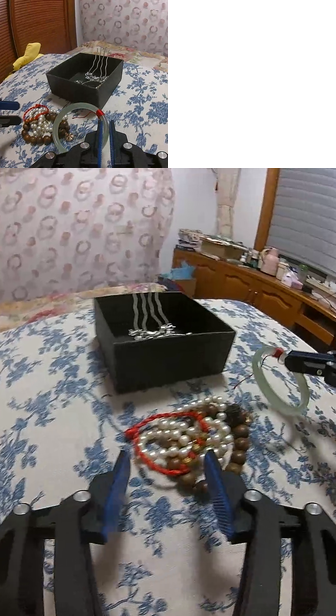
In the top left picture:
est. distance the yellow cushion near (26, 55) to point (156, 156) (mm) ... 774
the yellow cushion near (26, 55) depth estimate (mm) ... 651
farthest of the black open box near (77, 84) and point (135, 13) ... point (135, 13)
